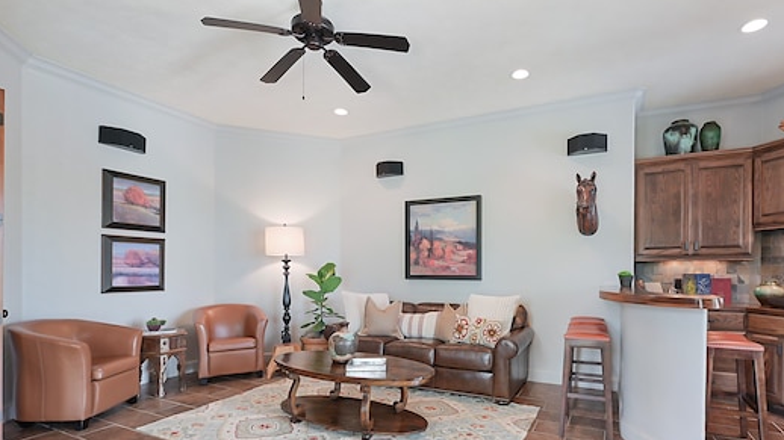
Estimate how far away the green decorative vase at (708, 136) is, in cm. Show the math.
Edges: (710, 120), (710, 151)
True size ≈ 30.6 cm
Size in the image = 151 − 120 = 31 px
Focal length ≈ 420 px
Depth = focal length × true size / size in the image = 420 × 30.6 / 31 = 414.6 cm
